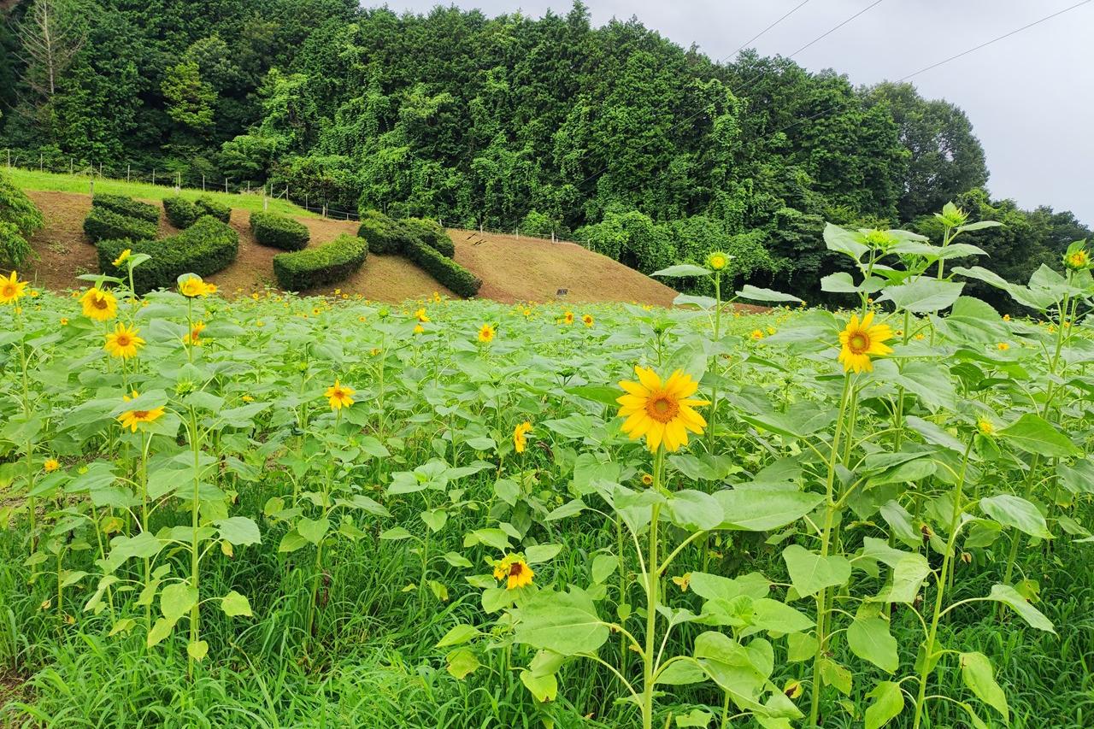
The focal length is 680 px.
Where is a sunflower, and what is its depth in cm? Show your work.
Position in the image: (661, 408)
Opposite edges: (620, 385), (704, 427)
Size in pixels = √((704 − 620)² + (427 − 385)²) = 94 px
Actual size ≈ 16.2 cm
Distance from the camera = focal length × actual size / size in pixels = 680 × 16.2 / 94 = 117.2 cm
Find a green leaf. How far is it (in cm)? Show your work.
Position in the image: (764, 508)
Opposite edges: (722, 510), (823, 500)
Size in pixels = √((823 − 722)² + (510 − 500)²) = 101 px
Actual size ≈ 17.5 cm
Distance from the camera = focal length × actual size / size in pixels = 680 × 17.5 / 101 = 117.8 cm
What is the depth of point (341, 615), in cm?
156.5
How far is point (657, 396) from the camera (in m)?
1.171
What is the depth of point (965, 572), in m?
1.648
